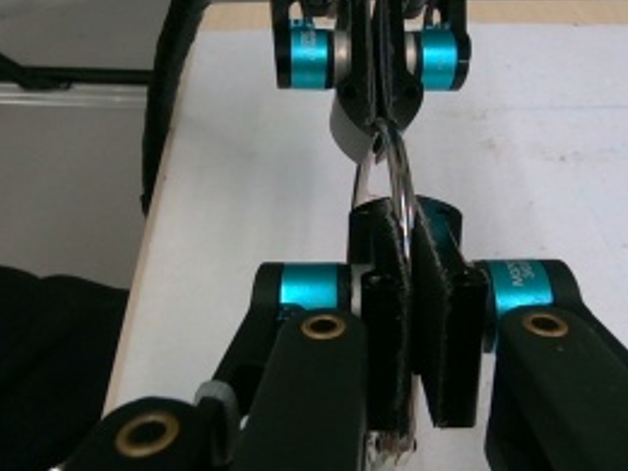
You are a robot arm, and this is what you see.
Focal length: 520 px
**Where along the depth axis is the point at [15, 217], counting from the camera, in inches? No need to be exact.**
about 49 in

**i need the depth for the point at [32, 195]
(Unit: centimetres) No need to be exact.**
about 128 cm

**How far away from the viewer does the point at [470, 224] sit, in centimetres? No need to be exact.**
about 34 cm

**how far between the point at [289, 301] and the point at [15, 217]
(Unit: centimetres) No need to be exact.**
about 133 cm

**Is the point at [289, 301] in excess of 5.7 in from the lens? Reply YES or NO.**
NO

